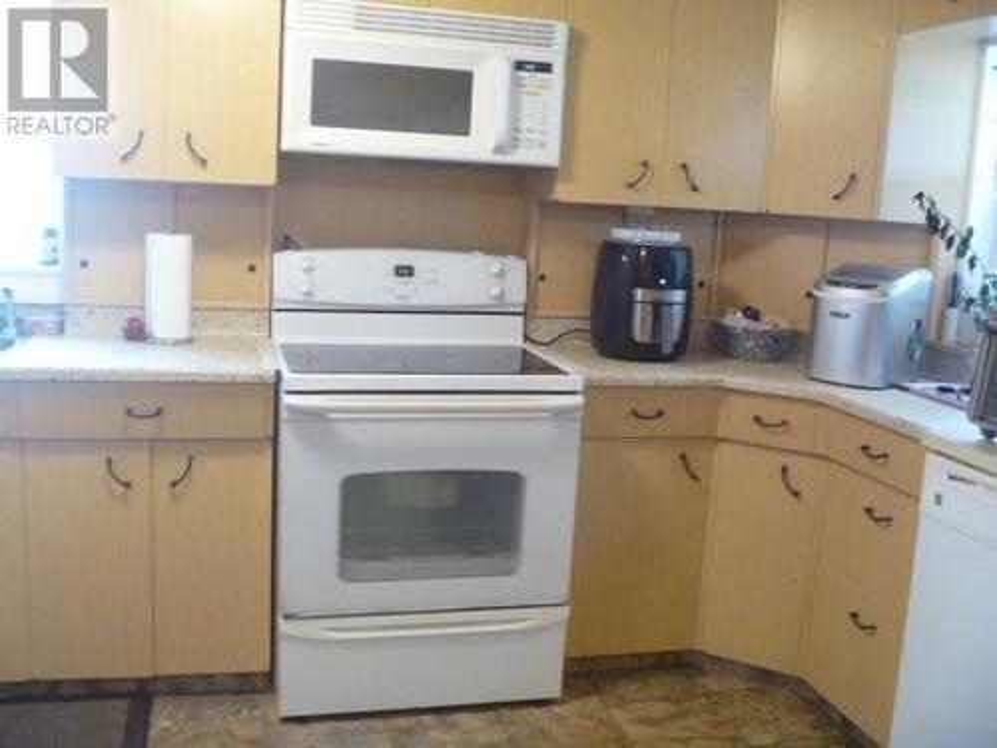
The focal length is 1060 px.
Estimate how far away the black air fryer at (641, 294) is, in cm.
308.8
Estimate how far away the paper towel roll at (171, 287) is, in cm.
289.6
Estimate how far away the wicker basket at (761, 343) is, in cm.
323.6
